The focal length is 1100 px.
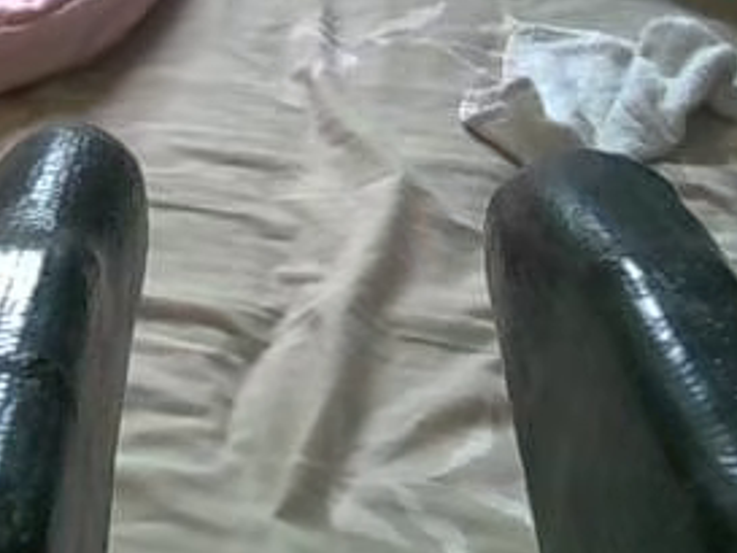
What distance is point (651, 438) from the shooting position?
0.072 meters

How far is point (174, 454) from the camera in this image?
53.5 centimetres

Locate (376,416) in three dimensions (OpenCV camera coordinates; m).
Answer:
(0.001, 0.068, 0.553)

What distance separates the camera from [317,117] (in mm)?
735

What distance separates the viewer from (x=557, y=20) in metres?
0.821

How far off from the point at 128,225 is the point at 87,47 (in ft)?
2.323

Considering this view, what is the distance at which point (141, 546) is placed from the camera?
49.5cm

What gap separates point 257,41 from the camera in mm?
797

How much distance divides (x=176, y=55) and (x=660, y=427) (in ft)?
2.457

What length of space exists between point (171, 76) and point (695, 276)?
28.25 inches

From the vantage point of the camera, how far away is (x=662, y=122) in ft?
2.338

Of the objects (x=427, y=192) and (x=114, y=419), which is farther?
(x=427, y=192)

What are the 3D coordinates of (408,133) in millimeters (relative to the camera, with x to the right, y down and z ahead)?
(25, -95, 724)

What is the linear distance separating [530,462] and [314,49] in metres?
0.716

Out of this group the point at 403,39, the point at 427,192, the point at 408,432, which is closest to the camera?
the point at 408,432

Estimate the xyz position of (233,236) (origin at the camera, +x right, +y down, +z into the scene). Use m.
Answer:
(-0.083, -0.024, 0.651)

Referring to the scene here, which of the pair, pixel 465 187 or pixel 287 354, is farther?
pixel 465 187

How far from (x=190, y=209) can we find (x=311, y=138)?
0.102 m

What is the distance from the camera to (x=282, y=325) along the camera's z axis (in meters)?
0.601

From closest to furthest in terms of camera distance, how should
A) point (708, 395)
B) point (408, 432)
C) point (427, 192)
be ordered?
point (708, 395), point (408, 432), point (427, 192)

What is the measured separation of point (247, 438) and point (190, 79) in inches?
12.56

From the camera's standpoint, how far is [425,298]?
2.013 feet

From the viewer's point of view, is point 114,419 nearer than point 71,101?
Yes
